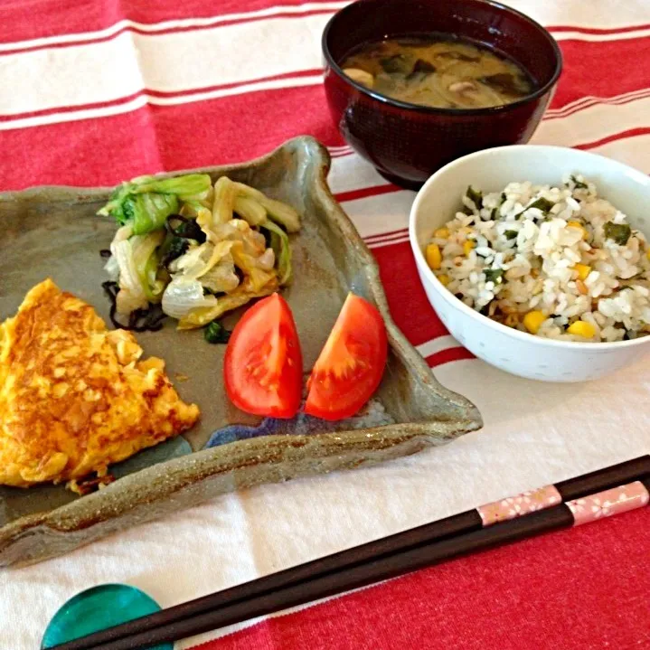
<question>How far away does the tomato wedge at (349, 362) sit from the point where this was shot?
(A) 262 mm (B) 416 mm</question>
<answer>B</answer>
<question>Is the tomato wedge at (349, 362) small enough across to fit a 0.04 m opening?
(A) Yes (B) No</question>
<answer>A</answer>
